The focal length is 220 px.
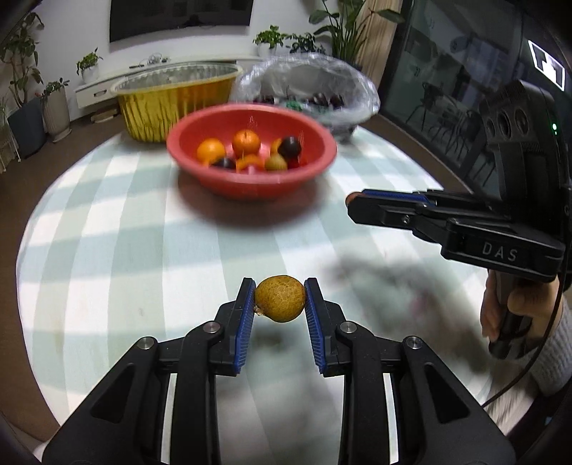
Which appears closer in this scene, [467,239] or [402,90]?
[467,239]

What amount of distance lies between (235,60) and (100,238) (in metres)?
2.026

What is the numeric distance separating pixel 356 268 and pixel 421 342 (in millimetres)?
142

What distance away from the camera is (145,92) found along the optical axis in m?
0.219

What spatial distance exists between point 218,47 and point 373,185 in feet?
7.397

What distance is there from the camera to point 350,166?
0.328 m

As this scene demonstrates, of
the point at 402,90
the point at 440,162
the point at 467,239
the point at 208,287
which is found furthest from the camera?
the point at 402,90

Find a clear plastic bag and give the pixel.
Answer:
[311, 86]

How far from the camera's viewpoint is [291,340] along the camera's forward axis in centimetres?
15.1

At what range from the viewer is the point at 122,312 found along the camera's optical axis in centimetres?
13.7

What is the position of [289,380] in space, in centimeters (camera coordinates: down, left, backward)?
(10.7, -0.8, -13.0)

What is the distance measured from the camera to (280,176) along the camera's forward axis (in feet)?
0.598

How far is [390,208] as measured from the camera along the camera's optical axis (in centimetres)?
11.4

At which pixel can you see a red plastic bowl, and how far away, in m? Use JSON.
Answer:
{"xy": [250, 150], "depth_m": 0.279}

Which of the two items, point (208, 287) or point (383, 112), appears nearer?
point (208, 287)

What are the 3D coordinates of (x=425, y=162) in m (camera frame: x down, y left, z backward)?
(-0.646, -1.411, -1.722)

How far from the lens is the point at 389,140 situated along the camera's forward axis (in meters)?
1.824

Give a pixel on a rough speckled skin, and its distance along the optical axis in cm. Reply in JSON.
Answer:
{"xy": [280, 299], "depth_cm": 10.4}

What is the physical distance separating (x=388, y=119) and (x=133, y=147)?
116.78 inches

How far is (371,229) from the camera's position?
0.241 m
